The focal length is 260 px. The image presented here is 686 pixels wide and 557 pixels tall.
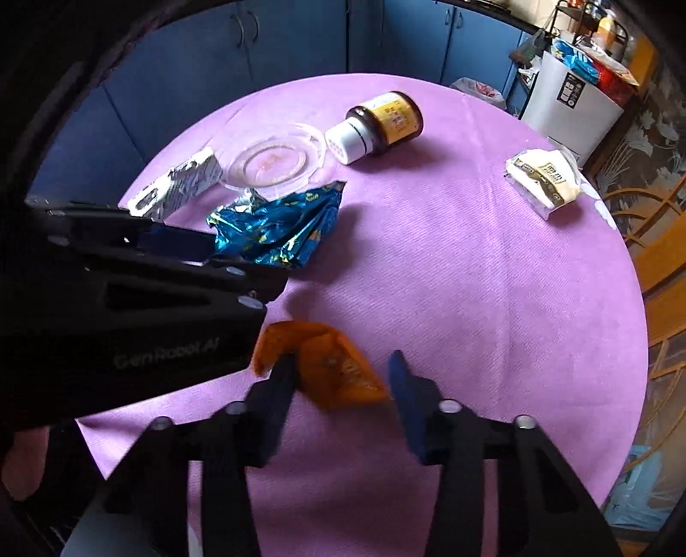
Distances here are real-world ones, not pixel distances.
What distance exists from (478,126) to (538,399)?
0.261m

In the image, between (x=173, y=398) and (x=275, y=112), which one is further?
(x=275, y=112)

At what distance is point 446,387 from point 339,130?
170 millimetres

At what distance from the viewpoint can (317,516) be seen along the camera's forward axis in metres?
0.092

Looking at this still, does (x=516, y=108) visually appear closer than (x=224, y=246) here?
No

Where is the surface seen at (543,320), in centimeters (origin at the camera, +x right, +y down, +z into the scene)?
(12.6, 1.9, 13.1)

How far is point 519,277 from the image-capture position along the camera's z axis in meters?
0.143

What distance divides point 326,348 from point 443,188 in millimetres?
140

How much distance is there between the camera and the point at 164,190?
14.1 cm

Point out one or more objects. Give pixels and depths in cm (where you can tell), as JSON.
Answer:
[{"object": "white bin", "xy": [570, 103]}, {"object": "orange wrapper", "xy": [330, 369], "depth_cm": 11.2}]

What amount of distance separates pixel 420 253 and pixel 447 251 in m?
0.018

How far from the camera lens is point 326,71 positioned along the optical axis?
2.678 ft

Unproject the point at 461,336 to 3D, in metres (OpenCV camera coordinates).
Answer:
(0.063, 0.024, 0.129)

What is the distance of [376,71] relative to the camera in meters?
1.185

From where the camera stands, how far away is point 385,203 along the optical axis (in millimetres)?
165

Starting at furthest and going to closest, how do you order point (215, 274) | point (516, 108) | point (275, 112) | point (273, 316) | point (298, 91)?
point (516, 108) > point (298, 91) > point (275, 112) > point (273, 316) > point (215, 274)

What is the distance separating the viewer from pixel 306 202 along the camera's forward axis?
0.438ft

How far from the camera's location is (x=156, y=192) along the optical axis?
0.140 metres
